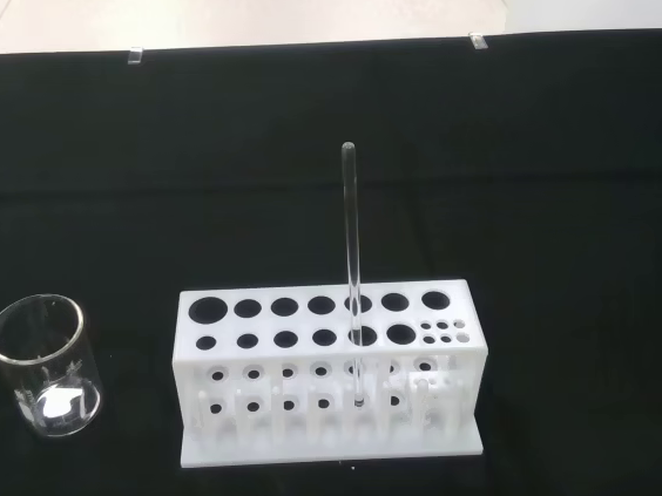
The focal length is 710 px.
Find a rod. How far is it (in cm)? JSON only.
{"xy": [352, 236], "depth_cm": 47.6}
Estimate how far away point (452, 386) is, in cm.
54.6
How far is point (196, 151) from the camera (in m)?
0.863
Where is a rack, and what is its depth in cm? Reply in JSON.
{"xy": [330, 382], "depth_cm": 54.9}
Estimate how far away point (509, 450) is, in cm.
55.5
